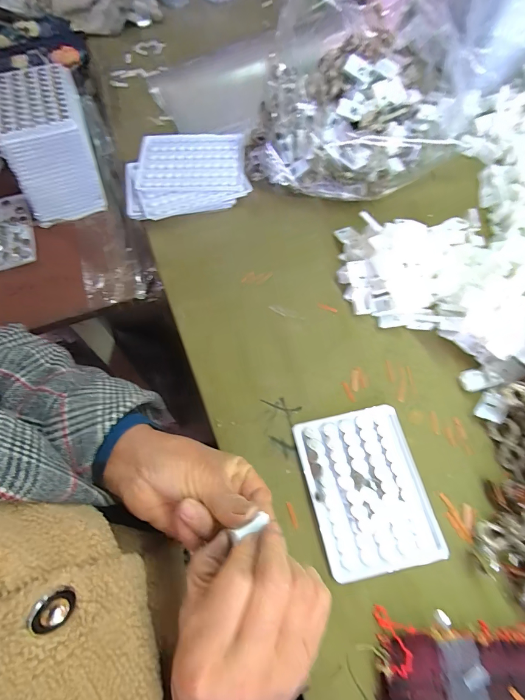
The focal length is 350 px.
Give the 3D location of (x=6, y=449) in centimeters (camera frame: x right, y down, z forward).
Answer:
(-15.4, 6.1, 20.4)

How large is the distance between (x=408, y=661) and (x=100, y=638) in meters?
0.207

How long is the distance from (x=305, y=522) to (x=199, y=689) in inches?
6.06

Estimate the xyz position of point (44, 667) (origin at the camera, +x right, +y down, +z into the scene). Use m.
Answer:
(-0.109, 0.159, 0.158)

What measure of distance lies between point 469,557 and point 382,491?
0.084m

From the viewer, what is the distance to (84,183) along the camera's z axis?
47.3 centimetres

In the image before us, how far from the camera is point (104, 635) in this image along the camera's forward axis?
177 mm

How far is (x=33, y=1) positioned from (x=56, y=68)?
42.2 centimetres

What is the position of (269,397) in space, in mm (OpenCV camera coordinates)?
(7, 48, 335)

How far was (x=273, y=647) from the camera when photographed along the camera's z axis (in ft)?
0.525

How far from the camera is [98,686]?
16.8cm

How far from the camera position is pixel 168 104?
0.557 m

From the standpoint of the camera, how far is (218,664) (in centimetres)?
14.9

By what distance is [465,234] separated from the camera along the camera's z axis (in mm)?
391

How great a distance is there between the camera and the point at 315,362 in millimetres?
352

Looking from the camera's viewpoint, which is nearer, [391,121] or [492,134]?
[391,121]

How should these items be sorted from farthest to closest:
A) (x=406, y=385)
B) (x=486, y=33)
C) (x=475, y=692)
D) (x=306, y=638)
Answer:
(x=486, y=33)
(x=406, y=385)
(x=475, y=692)
(x=306, y=638)

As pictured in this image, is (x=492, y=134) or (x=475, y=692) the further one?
(x=492, y=134)

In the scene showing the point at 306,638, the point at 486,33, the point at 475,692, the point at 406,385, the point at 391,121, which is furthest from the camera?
the point at 486,33

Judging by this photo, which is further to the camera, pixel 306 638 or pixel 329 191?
pixel 329 191

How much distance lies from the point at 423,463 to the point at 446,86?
0.403 metres

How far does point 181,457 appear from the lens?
24.4 cm
